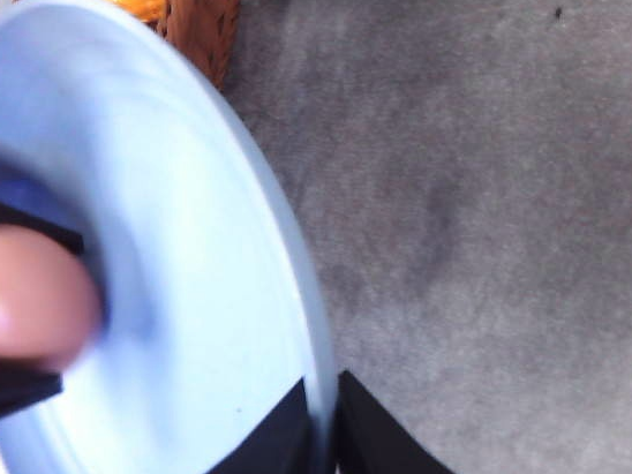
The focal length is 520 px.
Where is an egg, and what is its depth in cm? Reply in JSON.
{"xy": [24, 306], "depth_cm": 15.7}
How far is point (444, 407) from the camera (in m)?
0.22
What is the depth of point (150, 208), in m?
0.16
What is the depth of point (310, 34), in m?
0.29
